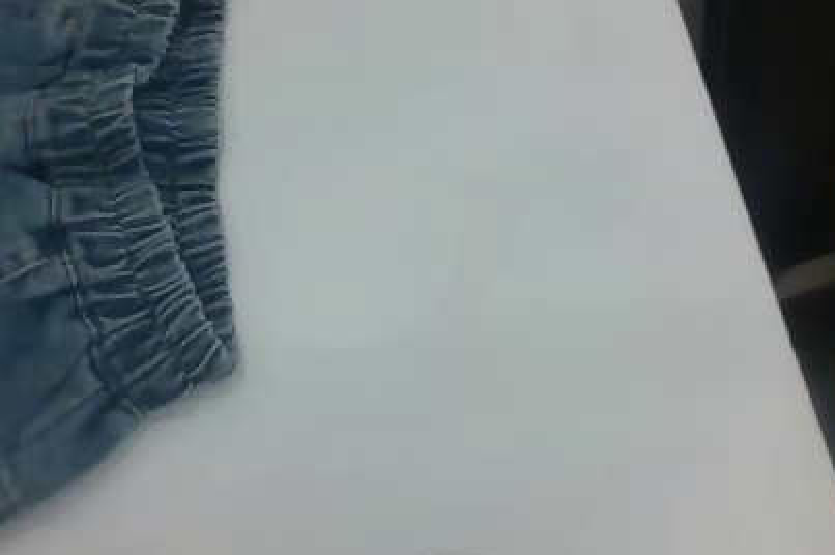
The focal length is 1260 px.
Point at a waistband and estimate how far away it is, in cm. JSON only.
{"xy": [148, 197], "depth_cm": 53.0}
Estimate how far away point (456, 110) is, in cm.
54.7
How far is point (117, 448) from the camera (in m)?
0.476
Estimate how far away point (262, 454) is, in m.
0.471
